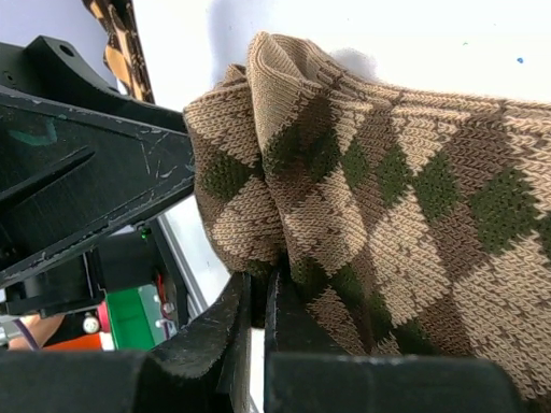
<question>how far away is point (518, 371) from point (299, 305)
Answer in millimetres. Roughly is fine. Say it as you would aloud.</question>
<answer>Forty-seven millimetres.</answer>
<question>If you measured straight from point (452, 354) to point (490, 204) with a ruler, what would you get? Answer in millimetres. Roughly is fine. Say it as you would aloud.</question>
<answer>Thirty-four millimetres.</answer>
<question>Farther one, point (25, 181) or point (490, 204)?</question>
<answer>Point (25, 181).</answer>
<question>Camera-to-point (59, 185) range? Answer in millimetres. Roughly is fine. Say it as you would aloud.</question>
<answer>One hundred thirty-eight millimetres.</answer>
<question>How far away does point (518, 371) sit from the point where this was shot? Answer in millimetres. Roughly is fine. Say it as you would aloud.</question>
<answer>Seventy-three millimetres.</answer>
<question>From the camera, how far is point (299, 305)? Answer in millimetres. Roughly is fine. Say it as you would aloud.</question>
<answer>One hundred two millimetres.</answer>
